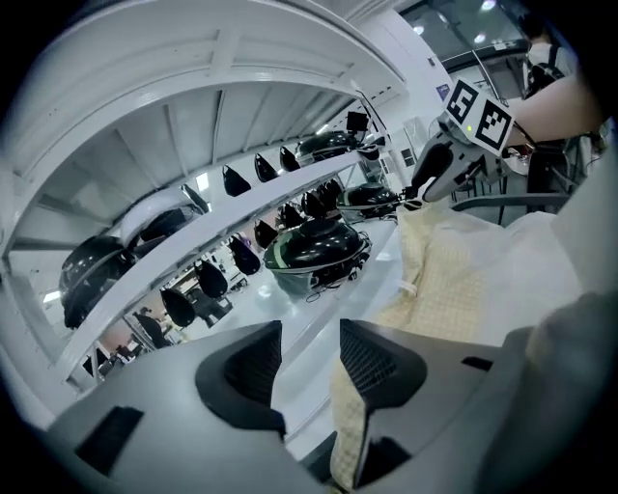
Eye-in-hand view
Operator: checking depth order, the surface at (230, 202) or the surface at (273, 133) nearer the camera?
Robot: The surface at (230, 202)
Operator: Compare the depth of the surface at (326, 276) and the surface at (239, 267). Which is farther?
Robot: The surface at (239, 267)
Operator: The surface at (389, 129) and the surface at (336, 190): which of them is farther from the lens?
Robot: The surface at (389, 129)
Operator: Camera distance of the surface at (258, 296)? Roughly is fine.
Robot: 81cm
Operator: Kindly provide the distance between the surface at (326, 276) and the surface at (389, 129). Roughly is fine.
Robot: 419cm
